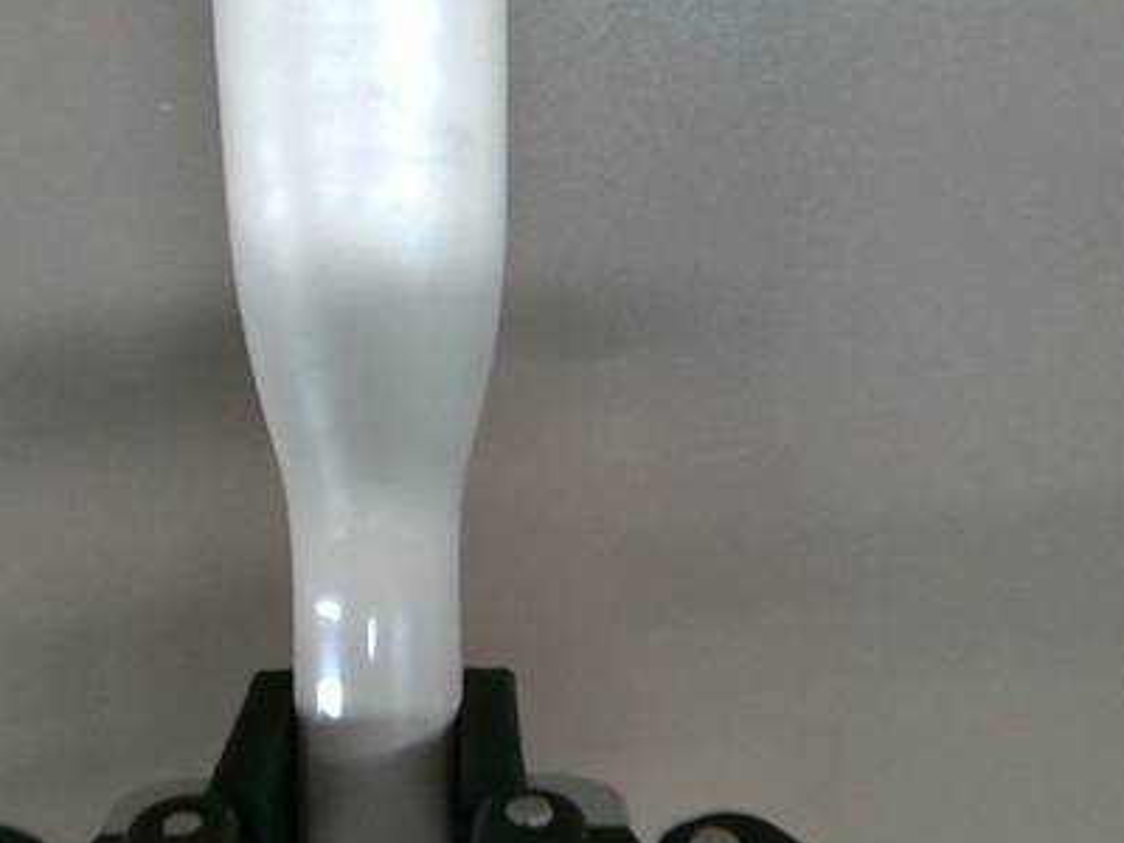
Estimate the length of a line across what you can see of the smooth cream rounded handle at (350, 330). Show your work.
Real size ≈ 3.4 cm
Opposite edges: (249, 332), (493, 328)
Size in the image = √((493 − 249)² + (332 − 328)²) = 244 px
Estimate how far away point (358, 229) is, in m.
0.141
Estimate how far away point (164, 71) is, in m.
0.207
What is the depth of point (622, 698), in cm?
22.6
